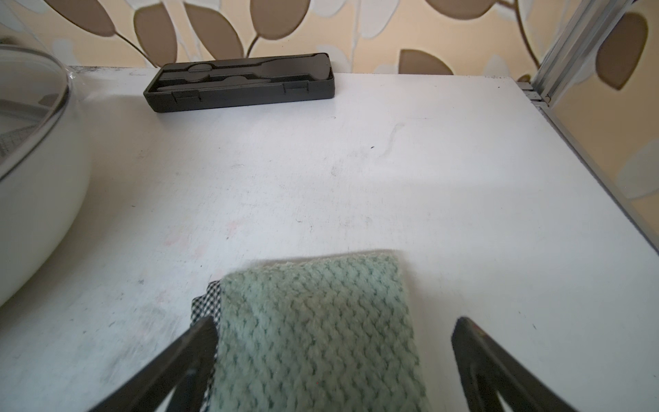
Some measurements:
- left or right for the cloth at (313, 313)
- left
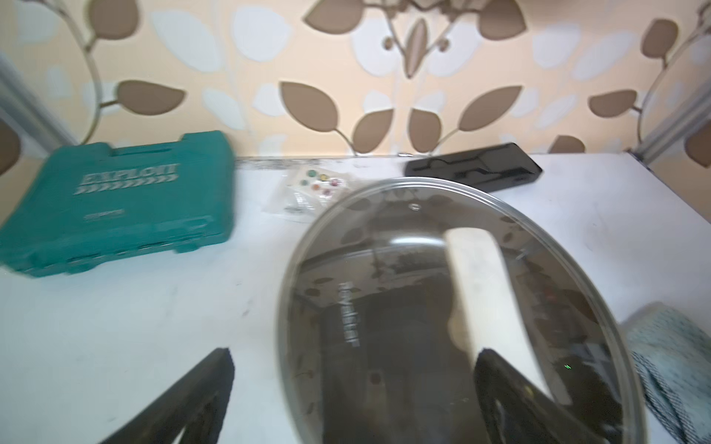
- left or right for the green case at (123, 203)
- left
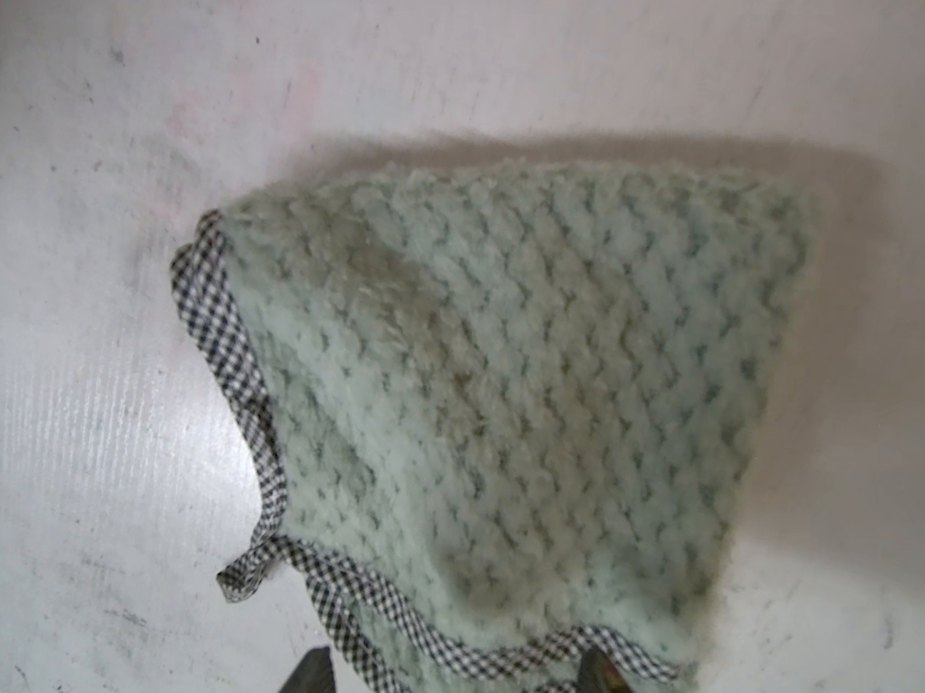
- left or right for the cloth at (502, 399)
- right
